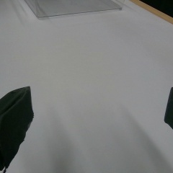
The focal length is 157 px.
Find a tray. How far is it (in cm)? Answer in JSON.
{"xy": [74, 7], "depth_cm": 42.9}
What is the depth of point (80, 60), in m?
0.268
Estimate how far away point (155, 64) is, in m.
0.281
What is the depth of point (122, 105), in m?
0.208
